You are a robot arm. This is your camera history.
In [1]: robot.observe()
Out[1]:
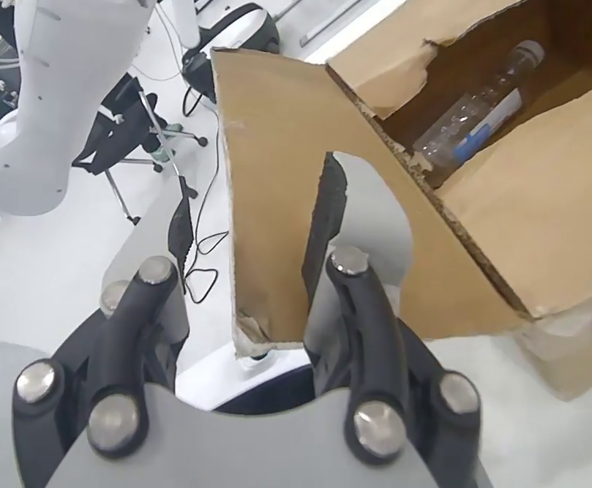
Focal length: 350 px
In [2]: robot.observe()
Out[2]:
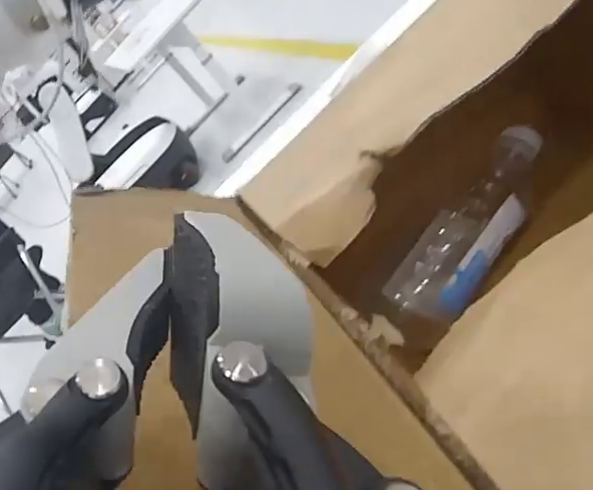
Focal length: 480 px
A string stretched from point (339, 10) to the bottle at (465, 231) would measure 248.9 cm.
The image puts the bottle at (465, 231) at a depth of 34.7 cm.
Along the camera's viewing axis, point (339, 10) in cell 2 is 254.2 cm out.
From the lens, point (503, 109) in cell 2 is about 34.6 cm away.
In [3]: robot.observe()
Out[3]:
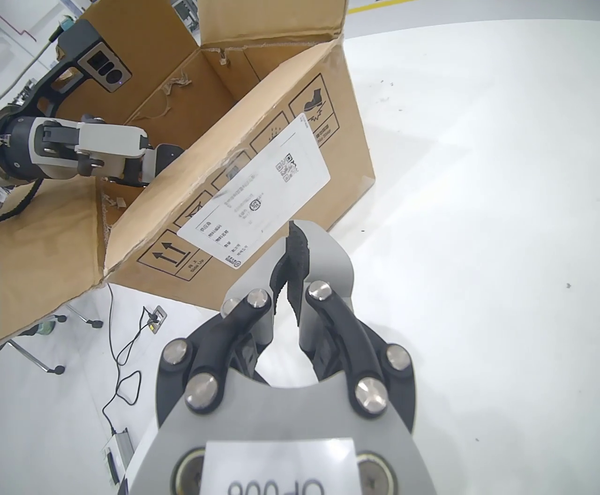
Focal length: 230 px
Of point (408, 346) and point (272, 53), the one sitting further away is point (272, 53).
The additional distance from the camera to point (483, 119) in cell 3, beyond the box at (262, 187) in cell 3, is 6.0 cm.
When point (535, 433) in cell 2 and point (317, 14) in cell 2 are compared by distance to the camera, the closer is point (535, 433) in cell 2.
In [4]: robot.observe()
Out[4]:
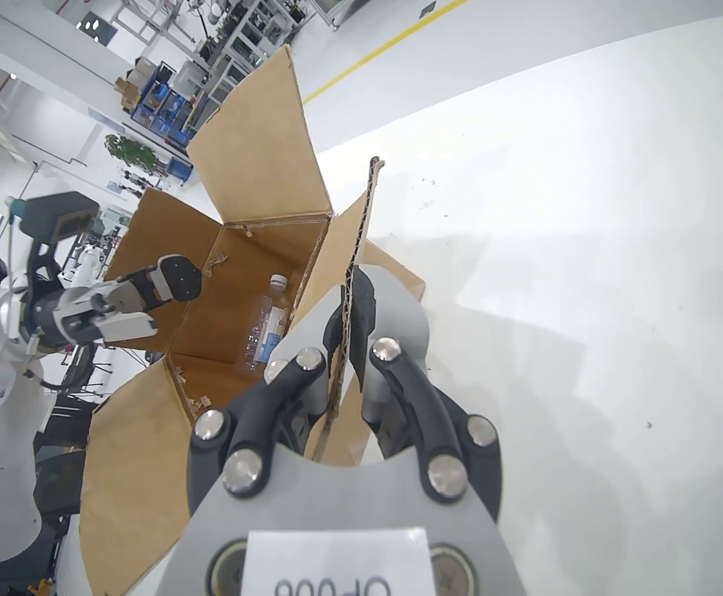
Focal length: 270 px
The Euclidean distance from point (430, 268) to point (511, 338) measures 12.1 cm.
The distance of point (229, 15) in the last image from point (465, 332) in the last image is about 570.7 cm.
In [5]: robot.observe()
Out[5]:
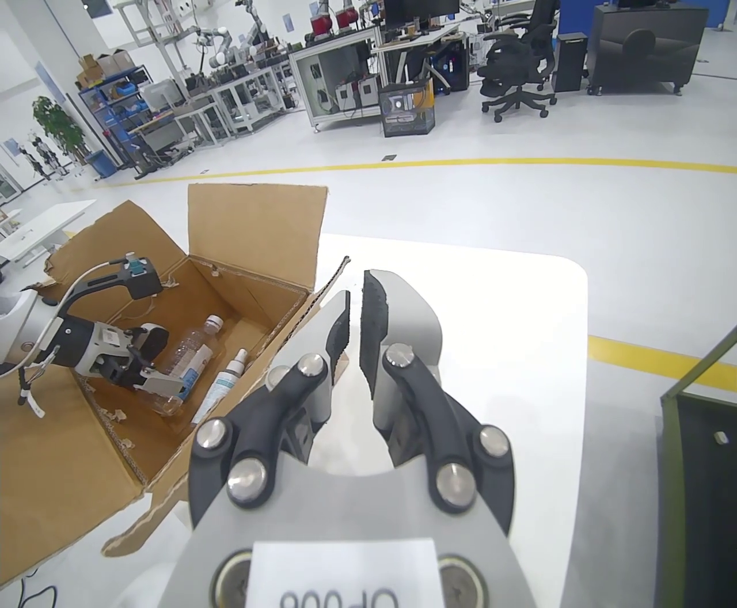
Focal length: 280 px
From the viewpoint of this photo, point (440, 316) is 44.6 cm away.
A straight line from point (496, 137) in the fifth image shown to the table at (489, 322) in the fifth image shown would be 236.4 cm long.
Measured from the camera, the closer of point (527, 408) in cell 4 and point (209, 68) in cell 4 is point (527, 408) in cell 4.
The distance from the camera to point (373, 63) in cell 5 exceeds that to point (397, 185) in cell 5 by 108.4 cm.
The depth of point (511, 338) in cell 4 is 24.3 cm.
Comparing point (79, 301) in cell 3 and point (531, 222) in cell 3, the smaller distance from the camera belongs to point (531, 222) in cell 3.
